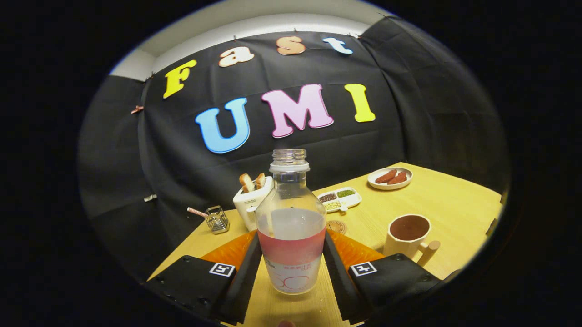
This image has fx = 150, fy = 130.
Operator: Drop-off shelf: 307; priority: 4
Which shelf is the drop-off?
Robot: Shelf 307
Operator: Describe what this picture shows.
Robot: A gripper with orange and black fingers is at a clear bottle over a light wooden table with a mug, a plate of food and other small items, in front of a black cloth with colourful letters.
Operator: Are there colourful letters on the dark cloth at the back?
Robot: Yes, there are.
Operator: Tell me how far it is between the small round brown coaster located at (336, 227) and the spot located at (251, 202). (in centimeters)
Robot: 25.7 cm.
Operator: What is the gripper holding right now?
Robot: It is holding a clear plastic bottle with a pink band around it.
